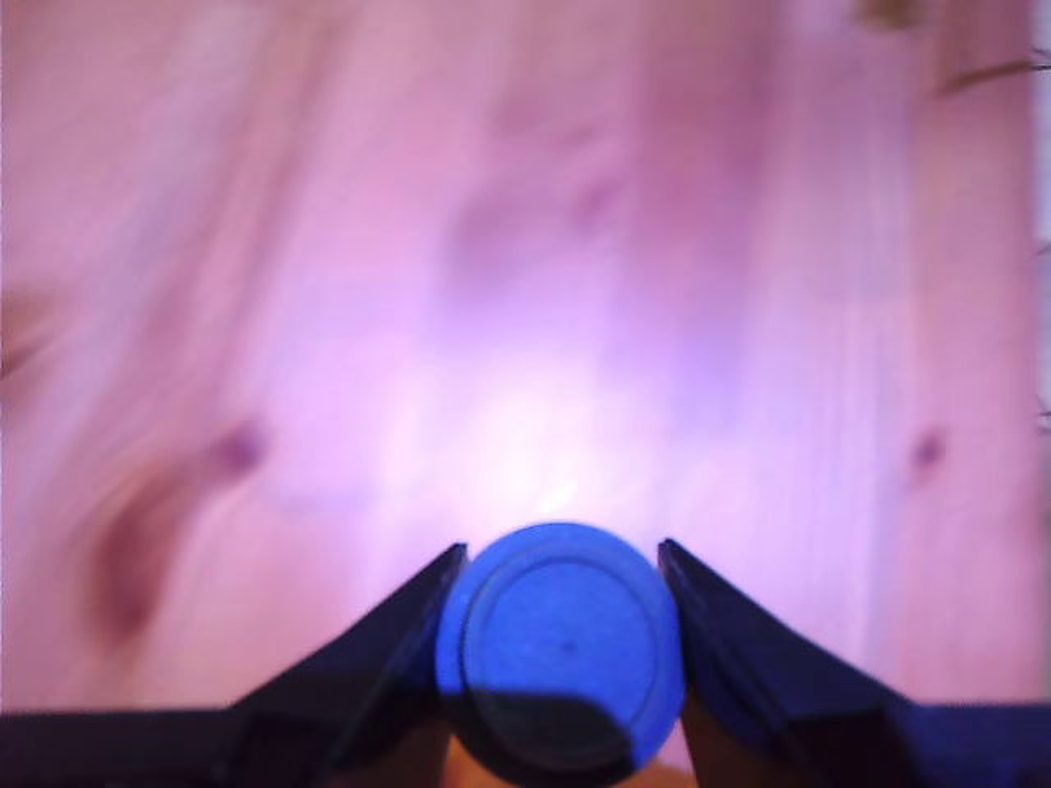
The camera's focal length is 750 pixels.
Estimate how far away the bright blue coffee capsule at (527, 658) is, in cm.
10.1
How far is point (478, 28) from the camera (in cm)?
24.4
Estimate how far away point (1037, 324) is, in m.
0.222
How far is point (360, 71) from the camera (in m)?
0.237
